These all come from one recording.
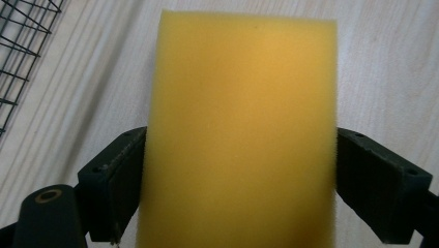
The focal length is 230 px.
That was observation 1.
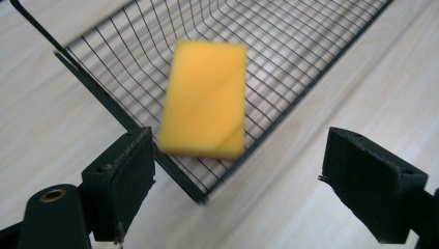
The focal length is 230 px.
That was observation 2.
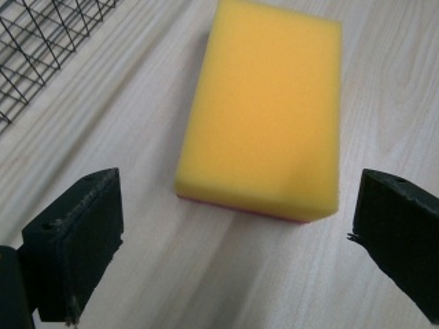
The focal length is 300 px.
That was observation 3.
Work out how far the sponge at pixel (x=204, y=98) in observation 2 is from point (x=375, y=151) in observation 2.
~142 mm
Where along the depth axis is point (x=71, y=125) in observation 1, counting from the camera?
~112 mm
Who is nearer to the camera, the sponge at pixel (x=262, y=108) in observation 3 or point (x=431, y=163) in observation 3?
the sponge at pixel (x=262, y=108) in observation 3
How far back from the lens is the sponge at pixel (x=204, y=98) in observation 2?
~194 mm
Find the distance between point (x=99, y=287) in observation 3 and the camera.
~132 mm
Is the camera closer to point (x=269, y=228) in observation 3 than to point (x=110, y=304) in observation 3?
no
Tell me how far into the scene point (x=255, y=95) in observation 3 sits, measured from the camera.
~141 mm
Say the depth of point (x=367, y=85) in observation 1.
~114 mm
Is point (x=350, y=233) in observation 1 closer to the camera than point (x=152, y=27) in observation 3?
yes
